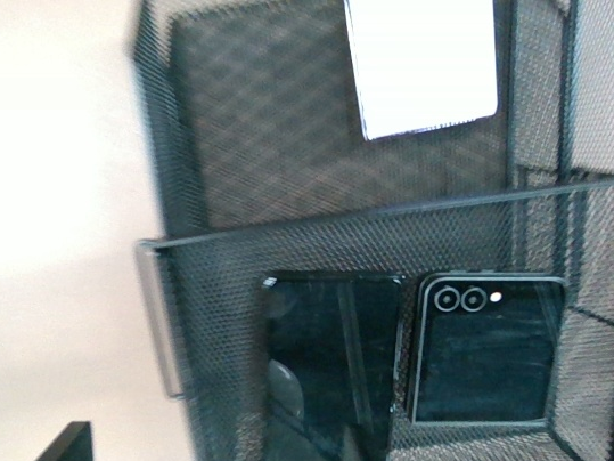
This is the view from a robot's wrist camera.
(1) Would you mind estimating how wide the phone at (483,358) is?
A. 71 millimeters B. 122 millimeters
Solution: A
